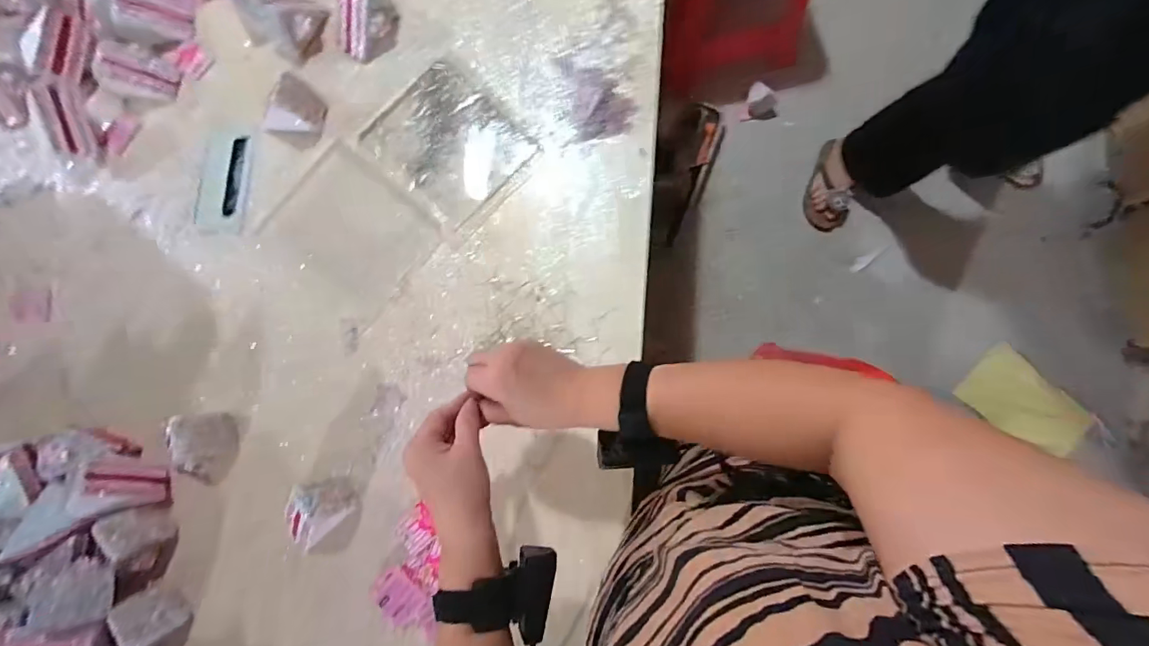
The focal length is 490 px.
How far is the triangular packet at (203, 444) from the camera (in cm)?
61.2
